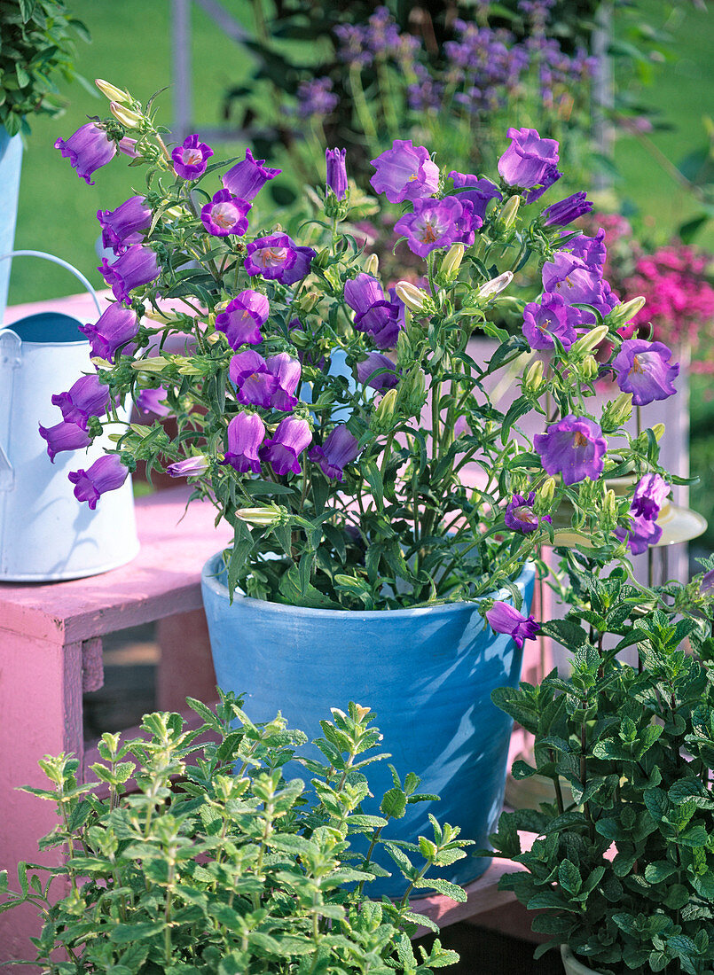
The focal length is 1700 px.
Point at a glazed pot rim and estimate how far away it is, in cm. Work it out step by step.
Position in the image: (353, 614)
Opposite edges: (201, 582), (526, 585)
Size in the image = √((526 - 201)² + (585 - 582)²) = 325 px
Physical size ≈ 25.2 cm
Distance from the camera = focal length · physical size / size in the image = 1700 · 25.2 / 325 = 131.8 cm
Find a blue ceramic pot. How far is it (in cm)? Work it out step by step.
Position in the image: (389, 681)
Opposite edges: (202, 584), (504, 771)
Size in the image = √((504 - 202)² + (771 - 584)²) = 355 px
Physical size ≈ 26.8 cm
Distance from the camera = focal length · physical size / size in the image = 1700 · 26.8 / 355 = 128.3 cm
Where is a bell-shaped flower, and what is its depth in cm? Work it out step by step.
Position in the image: (573, 448)
Opposite edges: (534, 438), (603, 459)
Size in the image = √((603 - 534)² + (459 - 438)²) = 72 px
Physical size ≈ 5.0 cm
Distance from the camera = focal length · physical size / size in the image = 1700 · 5.0 / 72 = 118.1 cm
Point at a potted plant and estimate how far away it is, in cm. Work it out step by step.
Position in the image: (370, 432)
Opposite edges: (100, 81), (481, 866)
Size in the image = √((481 - 100)² + (866 - 81)²) = 873 px
Physical size ≈ 64.4 cm
Distance from the camera = focal length · physical size / size in the image = 1700 · 64.4 / 873 = 125.4 cm
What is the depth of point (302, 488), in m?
1.313
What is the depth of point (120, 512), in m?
1.500
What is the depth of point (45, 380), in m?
1.419
